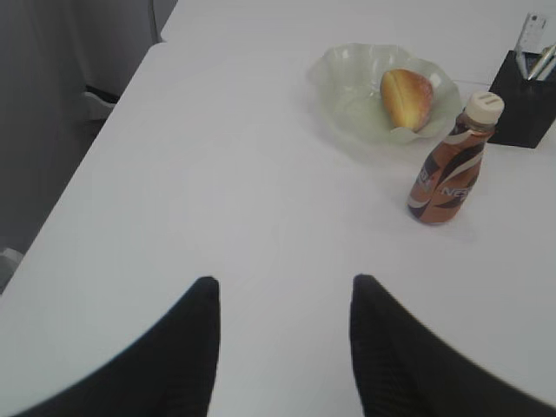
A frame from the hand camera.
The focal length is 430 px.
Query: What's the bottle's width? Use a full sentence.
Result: In reality, the bottle is 2.0 inches wide.
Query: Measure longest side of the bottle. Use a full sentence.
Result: The estimated length of the bottle is 6.5 inches.
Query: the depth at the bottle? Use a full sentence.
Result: Measured from the camera, the bottle is 17.5 inches away.
